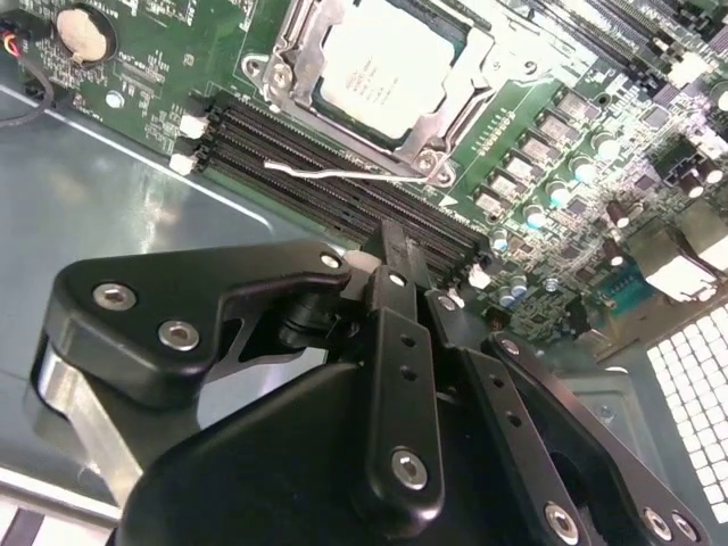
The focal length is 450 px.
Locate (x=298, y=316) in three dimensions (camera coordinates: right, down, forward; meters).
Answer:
(-0.015, 0.011, 0.106)

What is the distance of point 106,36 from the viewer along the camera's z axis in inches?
7.16

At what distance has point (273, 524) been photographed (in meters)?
0.06

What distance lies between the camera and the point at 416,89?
0.576 ft

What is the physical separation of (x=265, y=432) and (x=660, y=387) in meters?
0.19

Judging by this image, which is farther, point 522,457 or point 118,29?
point 118,29

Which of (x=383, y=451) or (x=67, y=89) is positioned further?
(x=67, y=89)

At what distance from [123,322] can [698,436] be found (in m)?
0.20

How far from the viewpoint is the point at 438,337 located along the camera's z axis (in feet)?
0.35

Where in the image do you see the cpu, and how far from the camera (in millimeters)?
(370, 66), 172 millimeters

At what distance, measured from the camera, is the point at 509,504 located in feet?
0.22

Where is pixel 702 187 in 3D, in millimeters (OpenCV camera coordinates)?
(138, -34, 180)

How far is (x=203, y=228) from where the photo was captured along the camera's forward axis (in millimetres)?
207

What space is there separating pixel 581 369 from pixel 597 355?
0.01 m

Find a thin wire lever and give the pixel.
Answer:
[341, 173]

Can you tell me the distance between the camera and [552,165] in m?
0.20

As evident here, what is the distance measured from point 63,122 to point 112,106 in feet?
0.08

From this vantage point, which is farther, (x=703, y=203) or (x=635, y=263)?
(x=635, y=263)

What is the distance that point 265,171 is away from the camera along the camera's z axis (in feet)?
0.71
